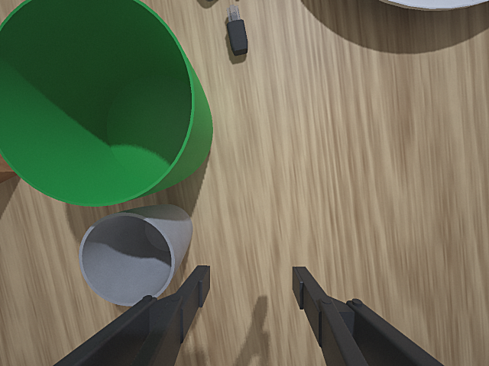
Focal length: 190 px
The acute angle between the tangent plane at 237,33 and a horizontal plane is 0 degrees.
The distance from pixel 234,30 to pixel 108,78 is 0.13 m.
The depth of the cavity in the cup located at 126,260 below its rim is 0.07 m.
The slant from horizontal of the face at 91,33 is 88 degrees.
